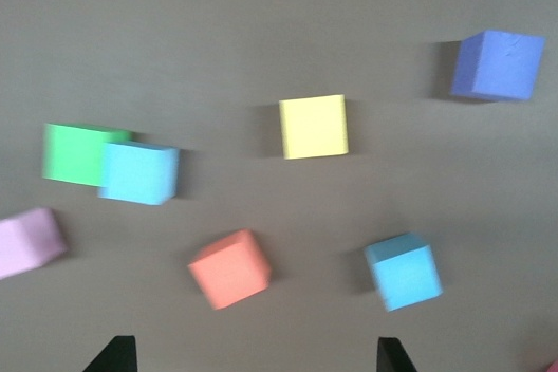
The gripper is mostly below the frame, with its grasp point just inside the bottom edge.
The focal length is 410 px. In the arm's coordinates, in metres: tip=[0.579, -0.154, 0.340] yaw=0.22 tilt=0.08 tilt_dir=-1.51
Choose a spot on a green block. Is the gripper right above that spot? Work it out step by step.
Green block: at (73, 147)
Where the gripper would land: (277, 208)
Error right in the image ~ -0.213 m
Error up in the image ~ 0.082 m
Image right, in the arm's axes = (cos(yaw), sin(yaw)) = (cos(0.22), sin(0.22)) = (0.976, 0.218)
Image up, in the arm's axes = (-sin(yaw), cos(yaw)) = (-0.218, 0.976)
Move = error right * image right + error up * image up = -0.213 * (0.976, 0.218) + 0.082 * (-0.218, 0.976) = (-0.226, 0.034) m
Goal = tip + move = (0.579, -0.154) + (-0.226, 0.034) = (0.353, -0.120) m
Length of the move = sqrt((-0.226)**2 + 0.034**2) = 0.229 m
Lined up (within 0.02 m)? 0.229 >= 0.02, so no
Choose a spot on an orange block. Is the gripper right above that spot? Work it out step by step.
Orange block: at (230, 268)
Where the gripper would land: (277, 208)
Error right in the image ~ -0.053 m
Error up in the image ~ -0.057 m
Image right, in the arm's axes = (cos(yaw), sin(yaw)) = (cos(0.22), sin(0.22)) = (0.976, 0.218)
Image up, in the arm's axes = (-sin(yaw), cos(yaw)) = (-0.218, 0.976)
Move = error right * image right + error up * image up = -0.053 * (0.976, 0.218) + (-0.057) * (-0.218, 0.976) = (-0.039, -0.067) m
Goal = tip + move = (0.579, -0.154) + (-0.039, -0.067) = (0.540, -0.221) m
Length of the move = sqrt((-0.039)**2 + (-0.067)**2) = 0.078 m
Lined up (within 0.02 m)? 0.078 >= 0.02, so no
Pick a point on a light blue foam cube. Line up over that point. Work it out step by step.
Light blue foam cube: at (400, 261)
Where the gripper would land: (277, 208)
Error right in the image ~ 0.136 m
Error up in the image ~ -0.053 m
Image right, in the arm's axes = (cos(yaw), sin(yaw)) = (cos(0.22), sin(0.22)) = (0.976, 0.218)
Image up, in the arm's axes = (-sin(yaw), cos(yaw)) = (-0.218, 0.976)
Move = error right * image right + error up * image up = 0.136 * (0.976, 0.218) + (-0.053) * (-0.218, 0.976) = (0.144, -0.022) m
Goal = tip + move = (0.579, -0.154) + (0.144, -0.022) = (0.723, -0.176) m
Length of the move = sqrt(0.144**2 + (-0.022)**2) = 0.146 m
Lined up already (within 0.02 m)? 0.146 >= 0.02, so no
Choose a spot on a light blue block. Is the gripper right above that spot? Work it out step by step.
Light blue block: at (138, 171)
Where the gripper would land: (277, 208)
Error right in the image ~ -0.145 m
Error up in the image ~ 0.054 m
Image right, in the arm's axes = (cos(yaw), sin(yaw)) = (cos(0.22), sin(0.22)) = (0.976, 0.218)
Image up, in the arm's axes = (-sin(yaw), cos(yaw)) = (-0.218, 0.976)
Move = error right * image right + error up * image up = -0.145 * (0.976, 0.218) + 0.054 * (-0.218, 0.976) = (-0.153, 0.021) m
Goal = tip + move = (0.579, -0.154) + (-0.153, 0.021) = (0.426, -0.133) m
Length of the move = sqrt((-0.153)**2 + 0.021**2) = 0.154 m
Lined up (within 0.02 m)? 0.154 >= 0.02, so no
